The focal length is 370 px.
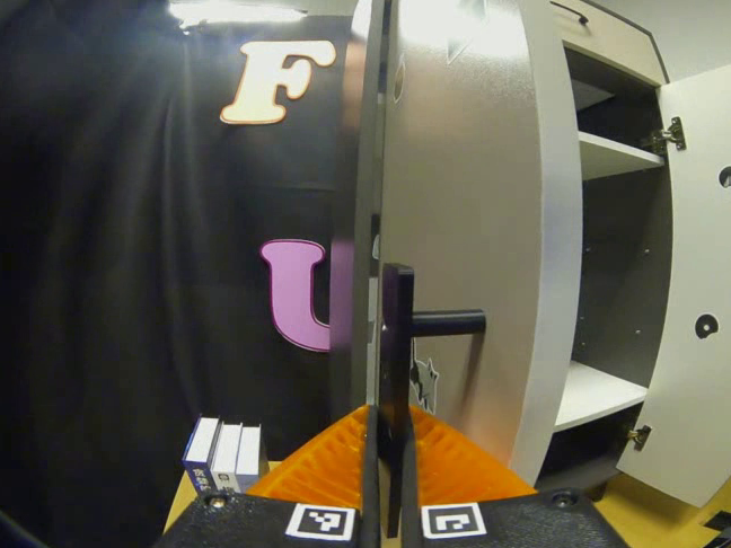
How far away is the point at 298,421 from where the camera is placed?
822 millimetres

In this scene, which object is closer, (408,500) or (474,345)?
(408,500)

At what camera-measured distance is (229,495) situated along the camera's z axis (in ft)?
0.23

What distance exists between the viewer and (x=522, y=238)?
9.5 cm

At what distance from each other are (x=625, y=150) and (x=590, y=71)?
0.15 meters

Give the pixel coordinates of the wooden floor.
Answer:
(660,513)

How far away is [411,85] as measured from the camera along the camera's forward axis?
20.5 centimetres

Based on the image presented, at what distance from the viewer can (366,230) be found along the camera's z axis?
0.867ft

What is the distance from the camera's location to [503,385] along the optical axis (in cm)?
10.4

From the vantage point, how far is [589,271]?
64.3 centimetres

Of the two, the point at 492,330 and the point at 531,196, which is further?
the point at 492,330

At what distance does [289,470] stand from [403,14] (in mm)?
334

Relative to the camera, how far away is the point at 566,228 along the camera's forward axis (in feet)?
0.28

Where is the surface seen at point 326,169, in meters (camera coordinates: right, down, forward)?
(-0.092, -0.269, 0.789)

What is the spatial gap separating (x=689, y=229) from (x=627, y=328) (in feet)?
0.80

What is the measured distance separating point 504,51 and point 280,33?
0.96 meters

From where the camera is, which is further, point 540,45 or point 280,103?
point 280,103

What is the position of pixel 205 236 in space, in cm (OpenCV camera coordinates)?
(-36.0, -9.0, 75.1)
